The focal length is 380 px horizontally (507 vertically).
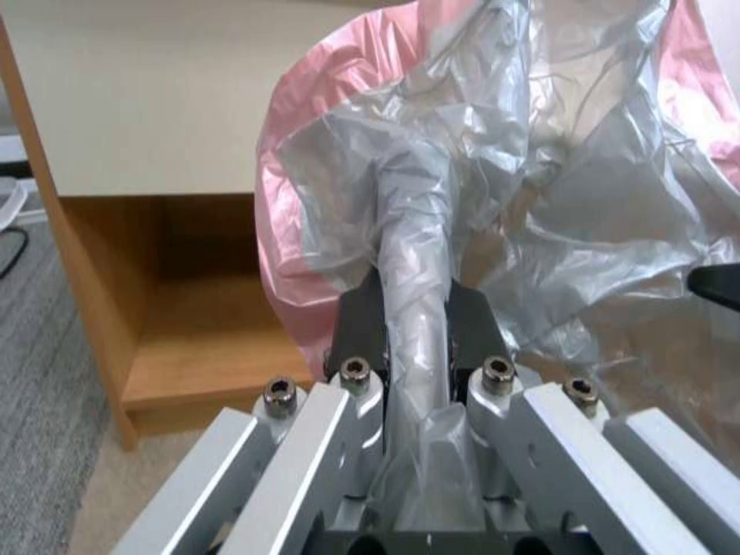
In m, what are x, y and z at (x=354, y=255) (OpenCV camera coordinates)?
(-0.005, -0.005, 0.129)

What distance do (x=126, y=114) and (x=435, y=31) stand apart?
0.948ft

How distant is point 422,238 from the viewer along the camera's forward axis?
11.0 centimetres

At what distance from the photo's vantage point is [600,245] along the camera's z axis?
15.1 centimetres

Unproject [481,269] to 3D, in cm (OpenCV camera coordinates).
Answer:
(4.4, -0.2, 14.9)

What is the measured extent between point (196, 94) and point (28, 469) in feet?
1.39

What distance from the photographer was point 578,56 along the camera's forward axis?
15.0cm

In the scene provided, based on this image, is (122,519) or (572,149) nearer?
(572,149)

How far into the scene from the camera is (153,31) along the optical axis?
0.29m

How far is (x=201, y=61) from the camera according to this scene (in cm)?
30.8

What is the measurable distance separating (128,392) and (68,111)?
0.863 feet

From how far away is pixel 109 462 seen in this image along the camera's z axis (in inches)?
18.57

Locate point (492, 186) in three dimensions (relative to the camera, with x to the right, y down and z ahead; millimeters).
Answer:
(42, -24, 130)

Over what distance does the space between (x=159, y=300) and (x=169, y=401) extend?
0.15 m

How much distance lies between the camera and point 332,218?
13.2cm

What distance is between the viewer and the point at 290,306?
133mm

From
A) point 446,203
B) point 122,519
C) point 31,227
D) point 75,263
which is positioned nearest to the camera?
point 446,203

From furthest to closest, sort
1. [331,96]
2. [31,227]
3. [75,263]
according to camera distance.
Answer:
[31,227] > [75,263] > [331,96]

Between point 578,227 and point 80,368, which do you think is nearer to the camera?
point 578,227

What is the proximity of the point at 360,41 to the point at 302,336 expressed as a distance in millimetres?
86

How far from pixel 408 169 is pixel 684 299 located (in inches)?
4.87

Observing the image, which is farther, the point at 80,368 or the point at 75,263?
the point at 80,368

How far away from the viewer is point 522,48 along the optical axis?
13.9 centimetres
